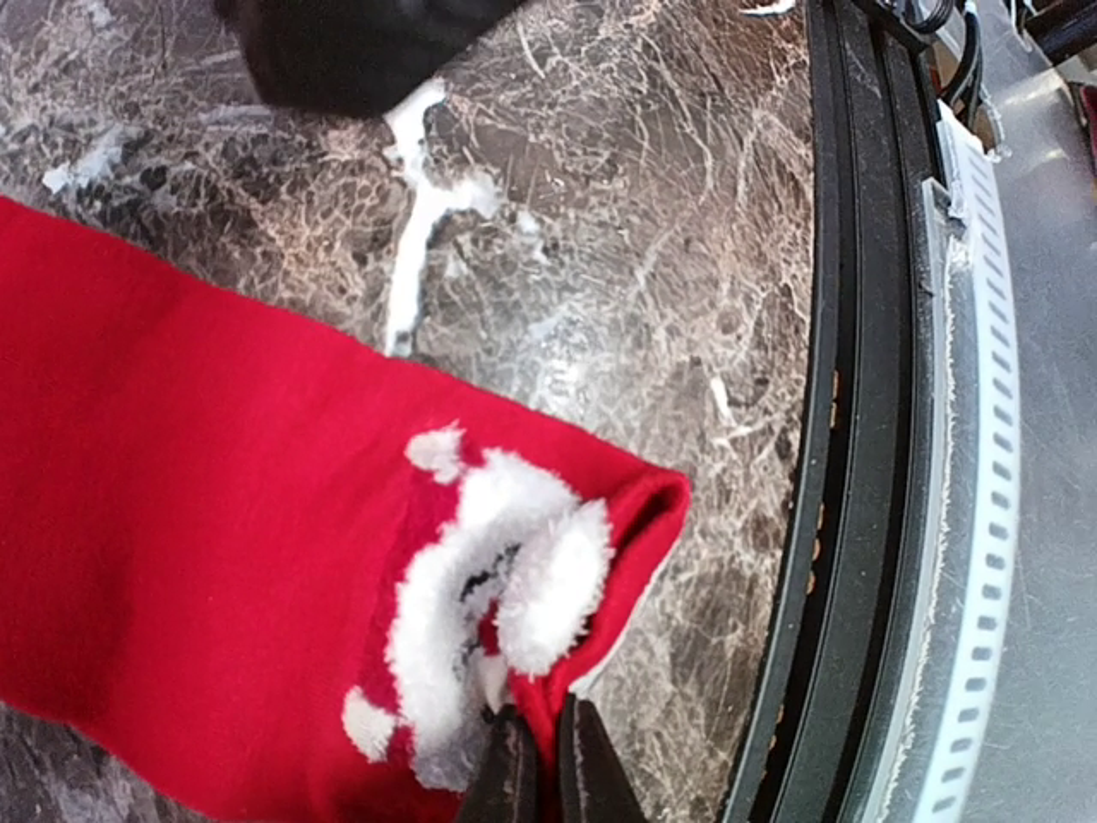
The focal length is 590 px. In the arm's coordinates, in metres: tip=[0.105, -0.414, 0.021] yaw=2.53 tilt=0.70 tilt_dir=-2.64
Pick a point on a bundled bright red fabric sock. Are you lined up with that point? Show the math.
Bundled bright red fabric sock: at (292, 549)
Where the gripper would land, going straight down: (524, 703)
Offset right in the image ~ -0.041 m
Offset up in the image ~ 0.029 m
Image right, in the arm's axes = (cos(yaw), sin(yaw)) = (cos(2.53), sin(2.53)) = (-0.819, 0.574)
Image up, in the arm's axes = (-sin(yaw), cos(yaw)) = (-0.574, -0.819)
Move = offset right * image right + offset up * image up = -0.041 * (-0.819, 0.574) + 0.029 * (-0.574, -0.819) = (0.017, -0.047) m
New position = tip + move = (0.105, -0.414) + (0.017, -0.047) = (0.122, -0.461) m
Length of the move = sqrt(0.017**2 + (-0.047)**2) = 0.050 m
Lined up (within 0.02 m)? 0.050 >= 0.02, so no
